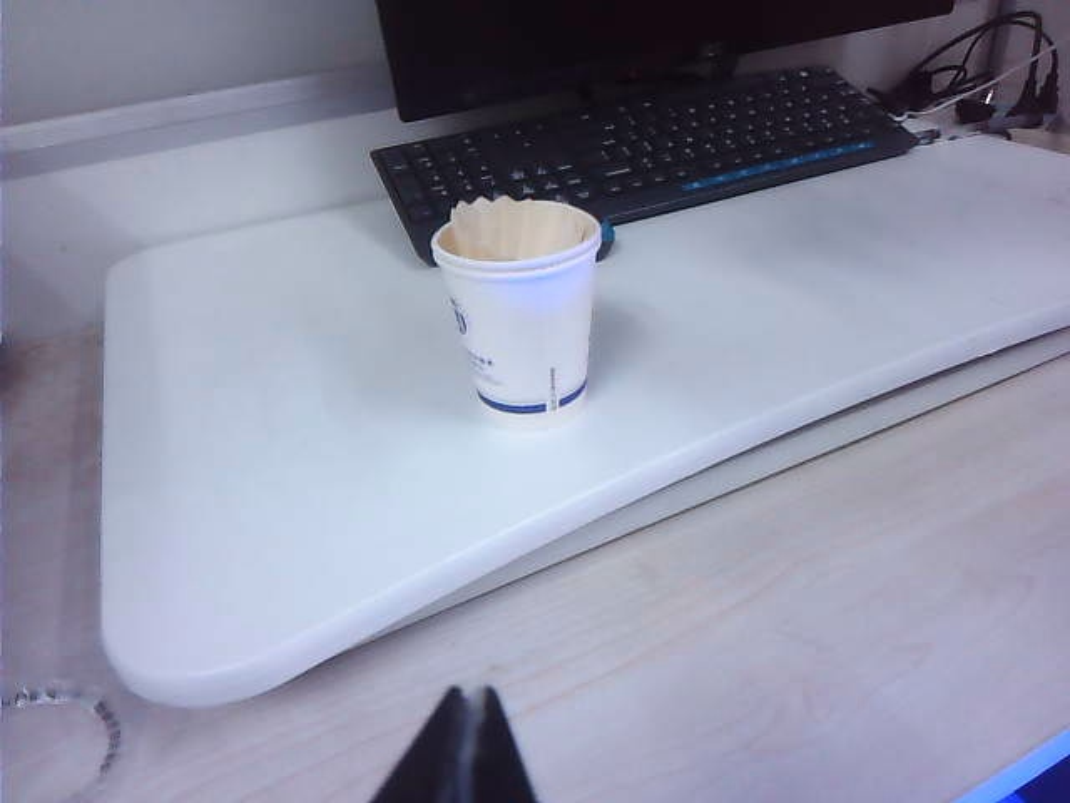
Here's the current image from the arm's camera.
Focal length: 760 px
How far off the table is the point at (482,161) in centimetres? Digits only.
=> 4.3
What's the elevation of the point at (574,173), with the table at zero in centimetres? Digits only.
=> 3.2
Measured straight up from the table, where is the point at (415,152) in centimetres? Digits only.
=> 5.0
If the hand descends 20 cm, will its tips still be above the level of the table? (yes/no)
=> No
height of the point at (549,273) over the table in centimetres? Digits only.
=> 8.3
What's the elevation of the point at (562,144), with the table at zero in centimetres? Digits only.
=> 4.4
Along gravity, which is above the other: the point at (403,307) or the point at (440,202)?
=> point at (440,202)
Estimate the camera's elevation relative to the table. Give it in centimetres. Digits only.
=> 21.4
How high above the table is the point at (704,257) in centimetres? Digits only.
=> 0.0
